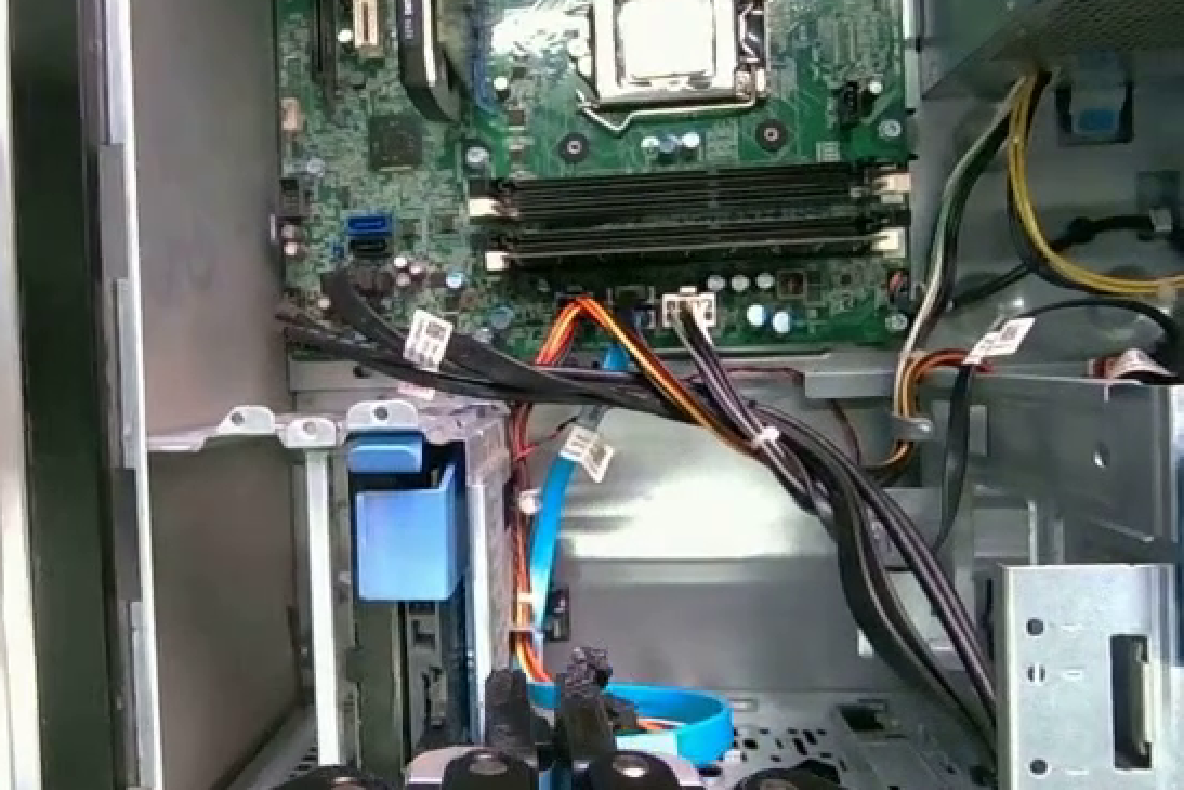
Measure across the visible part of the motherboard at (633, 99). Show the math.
Actual size ≈ 24.3 cm
Edge pixels: (282, 99), (905, 99)
Size in the image = 905 − 282 = 623 px
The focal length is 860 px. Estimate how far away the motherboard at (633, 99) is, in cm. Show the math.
Distance from the camera = focal length × actual size / size in the image = 860 × 24.3 / 623 = 33.5 cm
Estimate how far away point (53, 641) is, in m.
0.20
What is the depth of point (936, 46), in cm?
31.1
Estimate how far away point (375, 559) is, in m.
0.20
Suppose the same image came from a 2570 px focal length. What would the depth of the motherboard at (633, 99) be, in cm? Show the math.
Distance from the camera = focal length × actual size / size in the image = 2570 × 24.3 / 623 = 100.2 cm
